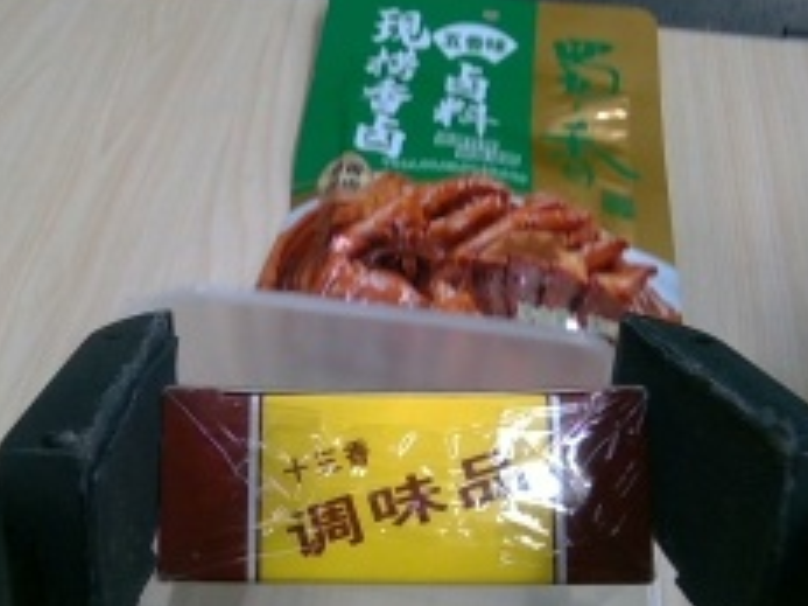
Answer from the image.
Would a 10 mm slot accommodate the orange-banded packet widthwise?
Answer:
no
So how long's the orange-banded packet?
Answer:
about 55 mm
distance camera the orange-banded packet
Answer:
about 85 mm
